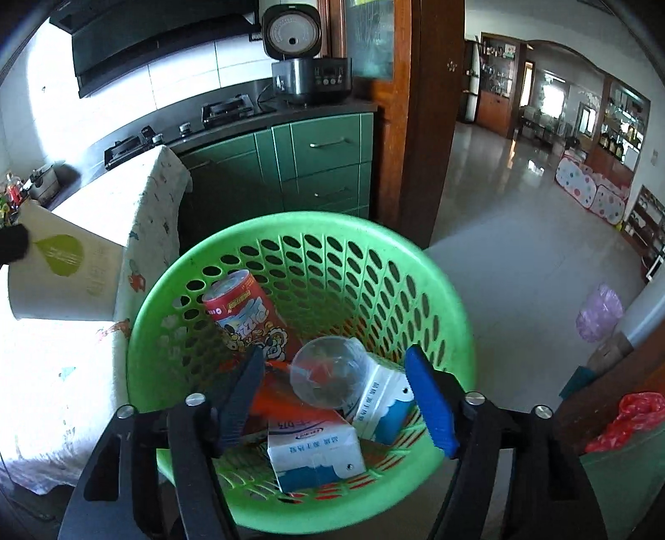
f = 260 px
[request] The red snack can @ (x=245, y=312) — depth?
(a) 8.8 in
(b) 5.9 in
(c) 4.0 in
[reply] a
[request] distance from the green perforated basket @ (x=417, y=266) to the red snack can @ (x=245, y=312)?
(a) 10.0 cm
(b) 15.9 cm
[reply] b
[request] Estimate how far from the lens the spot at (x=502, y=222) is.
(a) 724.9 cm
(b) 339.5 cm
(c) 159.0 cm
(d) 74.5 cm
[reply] c
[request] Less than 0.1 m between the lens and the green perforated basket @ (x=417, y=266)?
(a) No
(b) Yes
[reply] a
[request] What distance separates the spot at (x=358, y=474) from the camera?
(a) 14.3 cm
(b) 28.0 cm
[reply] a
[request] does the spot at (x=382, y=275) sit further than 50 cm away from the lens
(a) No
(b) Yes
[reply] a
